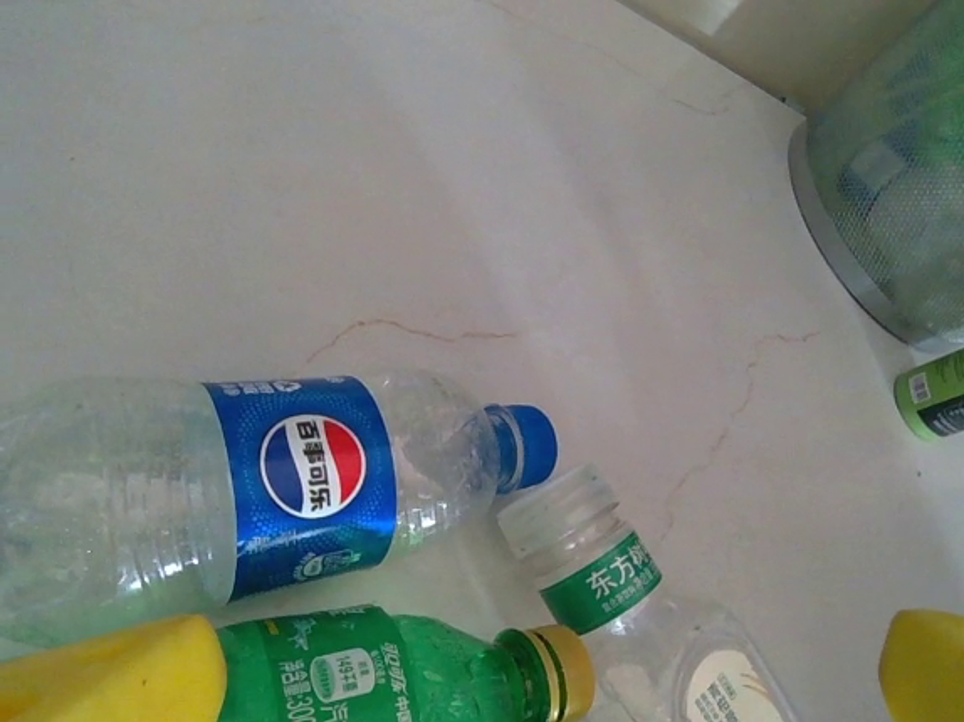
If we want the blue label at (308, 440) and the blue-labelled bottle at (158, 499) less likely to touch, which way should the blue-labelled bottle at (158, 499) be nudged sideways in the picture, left or right?
left
Starting from the centre of the picture, which direction leads toward the blue label at (308, 440), left or right?
left
Sweeping your gaze from the left side of the picture, which of the green bottle at (363, 706) or the blue-labelled bottle at (158, 499) would you notice earlier?
the blue-labelled bottle
For a person standing opposite the camera and facing it, which side of the green bottle at (363, 706) is the green label at (592, 596) on from their point of view, right or left?
left
Which fits the blank to make this true, closer to or farther from: 'the blue-labelled bottle at (158, 499) is ___ the camera than the green label at (592, 596)'?
closer to
